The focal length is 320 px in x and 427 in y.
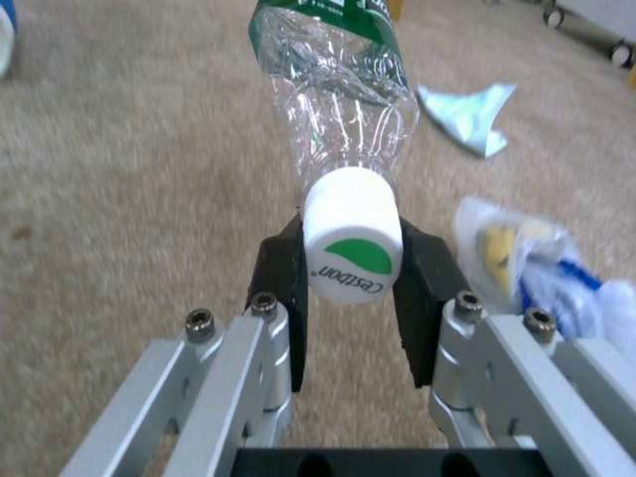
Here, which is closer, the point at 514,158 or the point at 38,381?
the point at 38,381

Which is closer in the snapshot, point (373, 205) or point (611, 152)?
point (373, 205)

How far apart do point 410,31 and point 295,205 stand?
0.549 metres

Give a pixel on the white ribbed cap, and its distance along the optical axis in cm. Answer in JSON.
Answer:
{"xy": [352, 234], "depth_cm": 10.0}

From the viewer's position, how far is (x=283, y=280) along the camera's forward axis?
0.090m

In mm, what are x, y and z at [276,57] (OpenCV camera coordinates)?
(-17, -57, 134)

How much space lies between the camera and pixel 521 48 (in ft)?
2.647

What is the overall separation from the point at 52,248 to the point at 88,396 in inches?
3.19

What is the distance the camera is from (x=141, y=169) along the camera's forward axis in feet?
0.794

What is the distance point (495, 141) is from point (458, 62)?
10.31 inches

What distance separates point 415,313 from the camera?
0.316 feet

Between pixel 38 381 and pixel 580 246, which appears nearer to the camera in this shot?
pixel 38 381

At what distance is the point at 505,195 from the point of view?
1.124 feet

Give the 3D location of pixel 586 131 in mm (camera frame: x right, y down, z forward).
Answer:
(449, -137, 532)

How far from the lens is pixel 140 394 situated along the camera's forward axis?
0.061 meters

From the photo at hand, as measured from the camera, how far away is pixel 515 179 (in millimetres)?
369

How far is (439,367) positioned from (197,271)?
0.516 ft

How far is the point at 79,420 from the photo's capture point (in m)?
0.141
